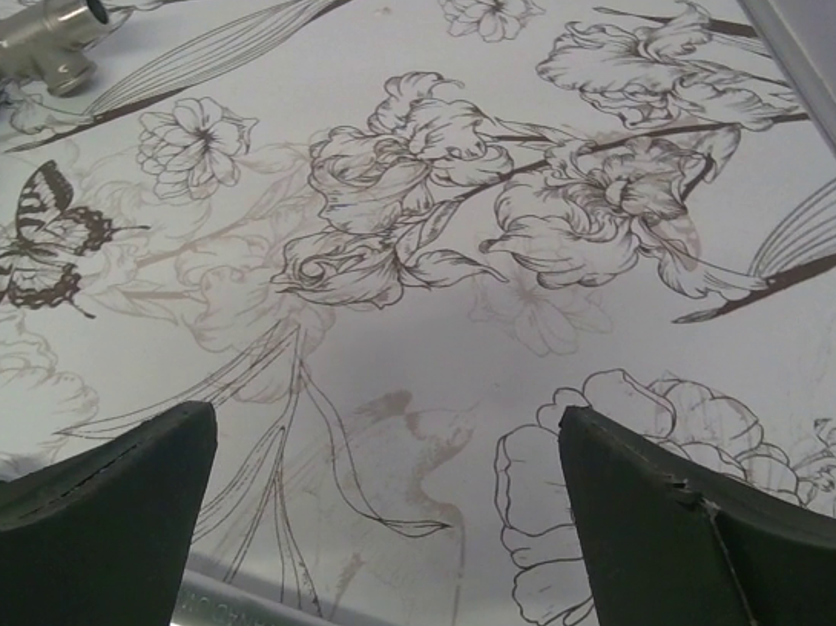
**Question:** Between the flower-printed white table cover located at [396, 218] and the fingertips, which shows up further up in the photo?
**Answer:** the flower-printed white table cover located at [396, 218]

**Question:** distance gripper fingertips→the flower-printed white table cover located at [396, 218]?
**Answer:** 5.1 in

